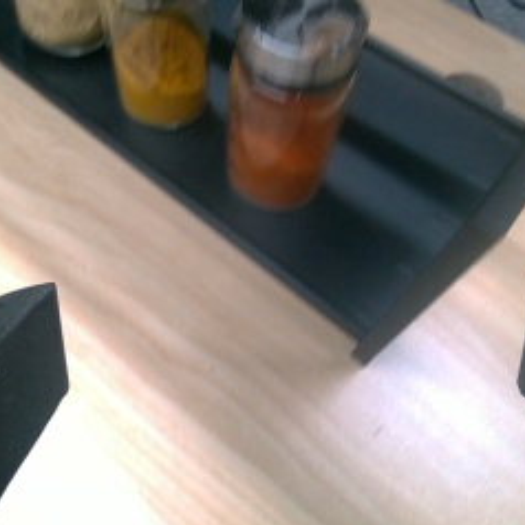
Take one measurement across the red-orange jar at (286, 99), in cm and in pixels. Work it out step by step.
Actual size ≈ 5.9 cm
Opposite edges: (230, 91), (343, 109)
Apparent size = sqrt((343 - 230)^2 + (109 - 91)^2) = 114 px
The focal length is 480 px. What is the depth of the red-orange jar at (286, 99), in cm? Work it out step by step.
Distance from the camera = focal length * actual size / apparent size = 480 * 5.9 / 114 = 24.8 cm
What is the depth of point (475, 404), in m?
0.24
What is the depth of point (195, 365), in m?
0.24
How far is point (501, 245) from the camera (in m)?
0.29
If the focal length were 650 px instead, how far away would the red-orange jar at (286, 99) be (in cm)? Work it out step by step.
Distance from the camera = focal length * actual size / apparent size = 650 * 5.9 / 114 = 33.6 cm
